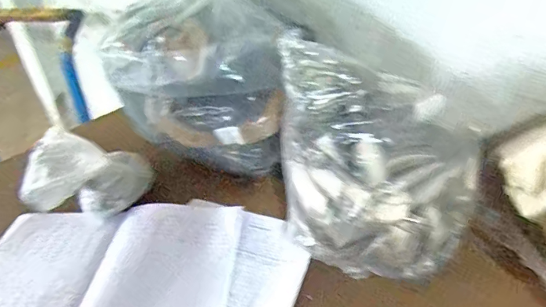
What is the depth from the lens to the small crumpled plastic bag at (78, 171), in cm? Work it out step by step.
Edge pixels: (29, 152), (146, 192)
Physical size parallel to the image plane ≈ 18.5 cm
Apparent size = √((146 - 29)² + (192 - 152)²) = 124 px
Focal length ≈ 430 px
Depth = focal length · physical size / apparent size = 430 · 18.5 / 124 = 64.2 cm
